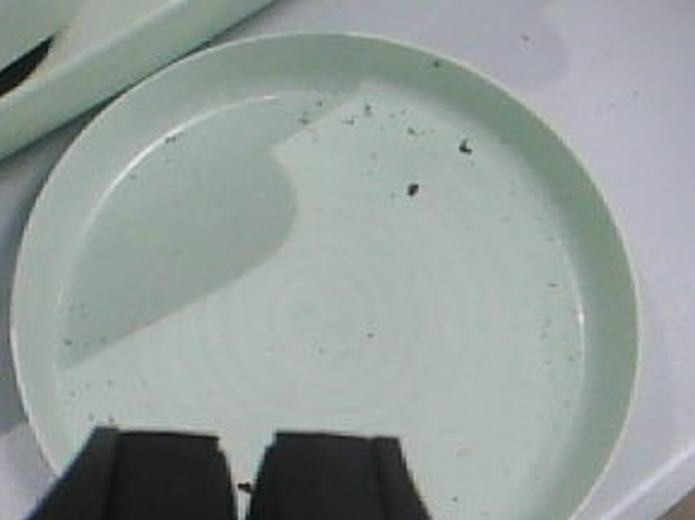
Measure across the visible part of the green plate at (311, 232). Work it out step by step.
True size ≈ 18.3 cm
Opposite edges: (38, 202), (634, 367)
Apparent size = √((634 - 38)² + (367 - 202)²) = 618 px
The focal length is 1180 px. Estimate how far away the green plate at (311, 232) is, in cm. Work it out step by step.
Depth = focal length · true size / apparent size = 1180 · 18.3 / 618 = 34.9 cm
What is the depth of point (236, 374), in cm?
35.4
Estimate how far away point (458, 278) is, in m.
0.367
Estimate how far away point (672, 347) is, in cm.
36.4
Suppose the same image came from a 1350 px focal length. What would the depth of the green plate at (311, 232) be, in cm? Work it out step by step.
Depth = focal length · true size / apparent size = 1350 · 18.3 / 618 = 40.0 cm
